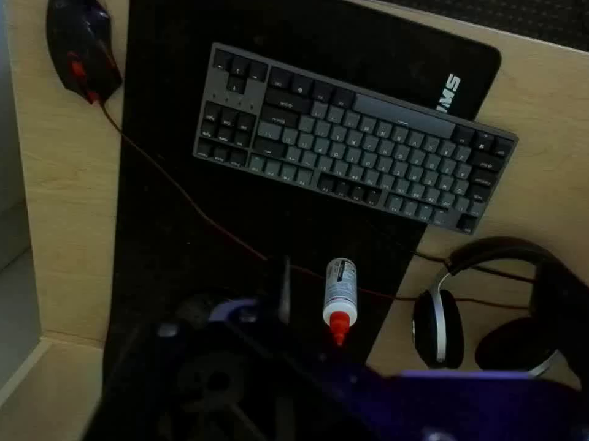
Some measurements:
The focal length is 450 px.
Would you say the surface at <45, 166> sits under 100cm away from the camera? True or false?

true

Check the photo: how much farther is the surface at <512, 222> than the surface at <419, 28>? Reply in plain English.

Just about 9.3cm.

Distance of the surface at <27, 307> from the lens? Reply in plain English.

Its depth is about 104.6cm.

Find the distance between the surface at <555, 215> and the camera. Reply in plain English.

55.7cm.

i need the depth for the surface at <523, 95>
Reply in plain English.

About 49.5cm from the camera.

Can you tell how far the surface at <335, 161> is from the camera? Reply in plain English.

The depth is 52.9cm.

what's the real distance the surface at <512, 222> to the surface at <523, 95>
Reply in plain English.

roughly 16.6cm

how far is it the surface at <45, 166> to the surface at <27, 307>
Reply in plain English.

56.8cm

